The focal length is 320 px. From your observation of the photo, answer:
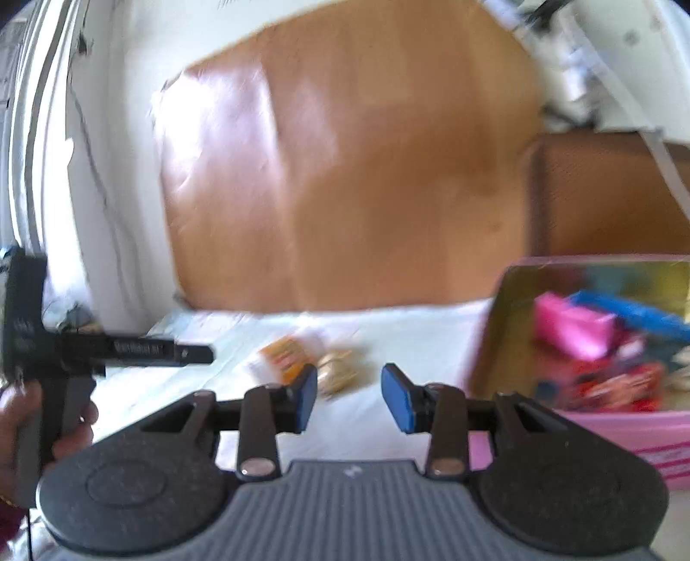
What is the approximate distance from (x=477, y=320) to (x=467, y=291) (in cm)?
7.2

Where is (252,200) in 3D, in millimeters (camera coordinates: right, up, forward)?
(-177, 173, 533)

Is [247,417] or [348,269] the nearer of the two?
[247,417]

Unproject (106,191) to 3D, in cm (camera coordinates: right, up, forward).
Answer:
(-65.2, 28.0, 63.6)

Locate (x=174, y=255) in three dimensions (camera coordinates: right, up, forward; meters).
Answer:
(-0.415, 0.097, 0.664)

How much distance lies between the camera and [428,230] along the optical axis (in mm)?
458

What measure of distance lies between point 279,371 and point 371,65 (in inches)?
17.18

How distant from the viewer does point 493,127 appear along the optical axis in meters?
0.364

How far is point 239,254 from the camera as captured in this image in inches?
23.05

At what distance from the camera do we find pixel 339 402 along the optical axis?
301mm

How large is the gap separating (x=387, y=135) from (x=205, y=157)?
36.2 centimetres

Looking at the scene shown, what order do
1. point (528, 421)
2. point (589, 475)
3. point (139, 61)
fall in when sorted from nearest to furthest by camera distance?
point (589, 475) < point (528, 421) < point (139, 61)

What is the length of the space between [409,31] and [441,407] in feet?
1.637

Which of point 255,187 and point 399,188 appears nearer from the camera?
point 399,188

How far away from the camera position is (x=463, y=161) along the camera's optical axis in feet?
1.307

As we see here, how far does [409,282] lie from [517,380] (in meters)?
0.261

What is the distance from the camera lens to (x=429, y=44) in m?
0.345

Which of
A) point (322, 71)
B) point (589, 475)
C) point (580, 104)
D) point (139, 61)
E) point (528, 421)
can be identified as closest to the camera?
point (589, 475)

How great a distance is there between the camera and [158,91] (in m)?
0.525

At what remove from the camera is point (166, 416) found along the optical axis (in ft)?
0.234

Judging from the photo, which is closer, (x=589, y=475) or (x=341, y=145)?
(x=589, y=475)

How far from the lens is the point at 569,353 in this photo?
261 mm

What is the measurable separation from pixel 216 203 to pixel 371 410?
19.41 inches
